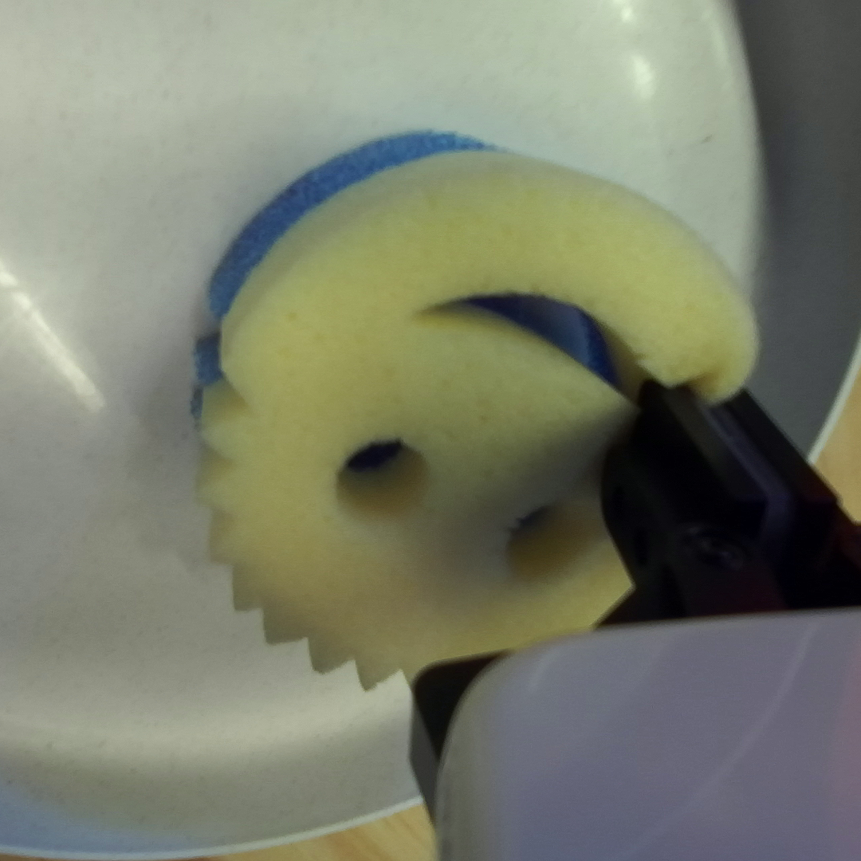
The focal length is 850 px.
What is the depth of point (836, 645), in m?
0.076
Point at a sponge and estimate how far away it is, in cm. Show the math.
Position in the image: (414, 410)
Edge pixels: (304, 637), (567, 170)
Size in the image = sqrt((567 - 304)**2 + (637 - 170)**2) = 536 px
True size ~ 9.5 cm
Depth = focal length * true size / size in the image = 850 * 9.5 / 536 = 15.1 cm
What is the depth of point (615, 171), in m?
0.168
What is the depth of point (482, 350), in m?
0.137
